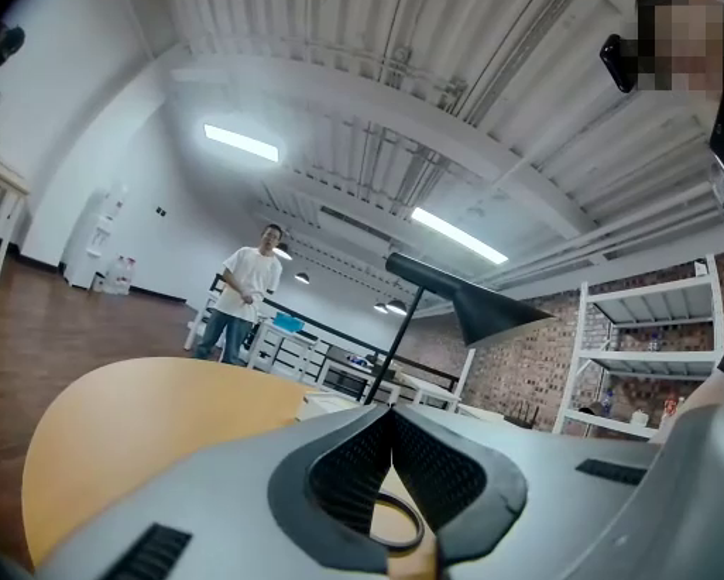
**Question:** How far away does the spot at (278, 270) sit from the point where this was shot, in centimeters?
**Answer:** 192.7

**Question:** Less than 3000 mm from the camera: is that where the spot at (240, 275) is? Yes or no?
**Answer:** yes

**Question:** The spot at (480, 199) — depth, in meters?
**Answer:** 1.734

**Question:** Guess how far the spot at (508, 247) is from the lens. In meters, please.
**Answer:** 2.562

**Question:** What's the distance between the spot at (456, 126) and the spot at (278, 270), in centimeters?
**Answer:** 199.2

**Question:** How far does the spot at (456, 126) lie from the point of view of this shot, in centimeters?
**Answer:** 140.3

